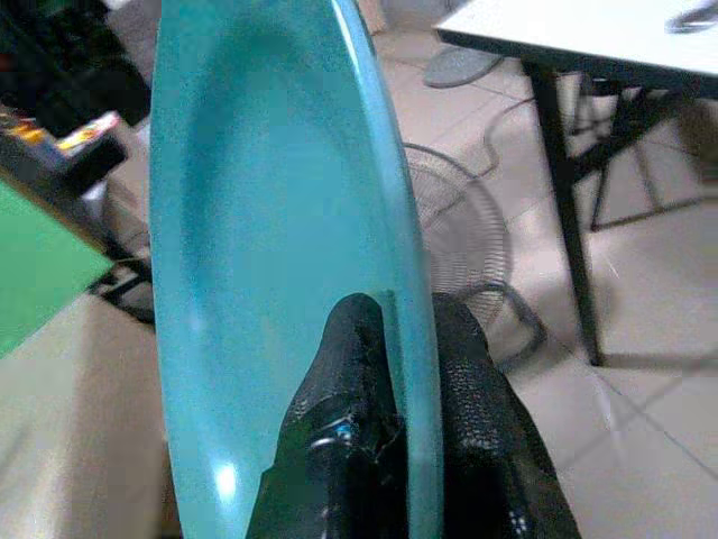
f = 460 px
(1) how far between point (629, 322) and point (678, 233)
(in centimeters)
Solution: approximately 22.8 cm
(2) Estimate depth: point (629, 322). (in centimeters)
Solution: approximately 86.1 cm
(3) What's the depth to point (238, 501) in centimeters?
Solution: approximately 17.4 cm
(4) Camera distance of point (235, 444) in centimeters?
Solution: approximately 18.2 cm
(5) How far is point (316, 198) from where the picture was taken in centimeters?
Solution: approximately 11.4 cm
